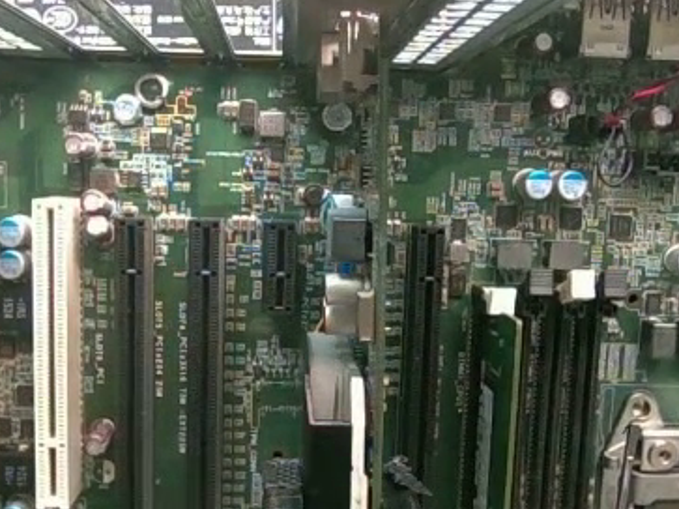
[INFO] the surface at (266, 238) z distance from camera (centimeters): 20.7
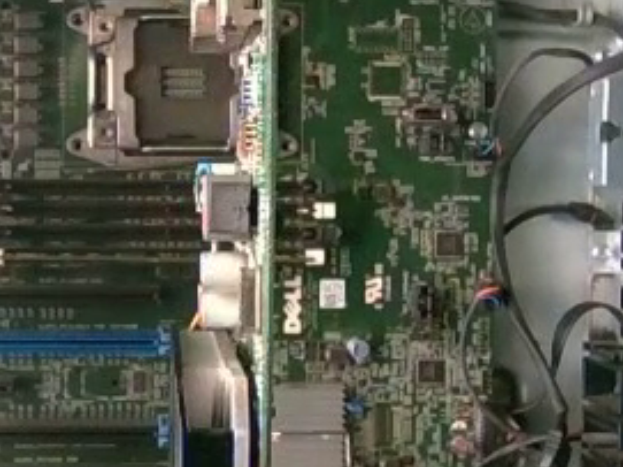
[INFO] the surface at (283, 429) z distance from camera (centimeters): 40.7
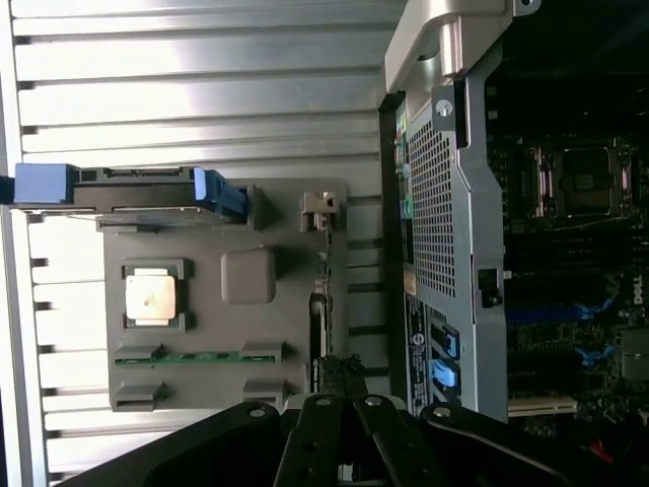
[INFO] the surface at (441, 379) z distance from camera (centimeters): 24.0
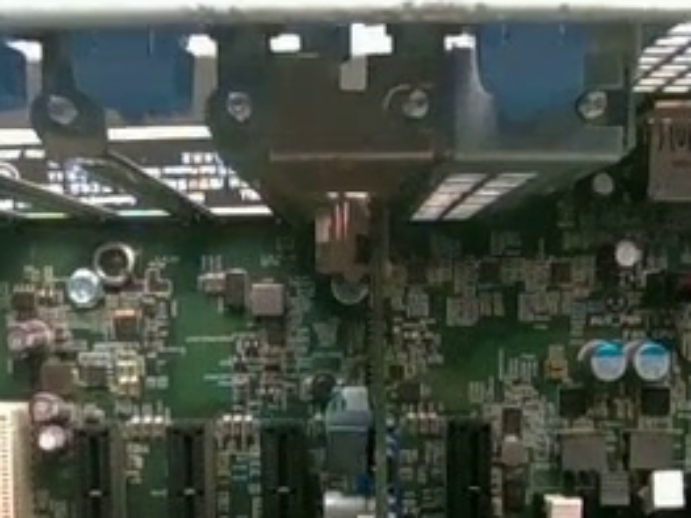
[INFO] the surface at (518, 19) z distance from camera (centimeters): 8.3
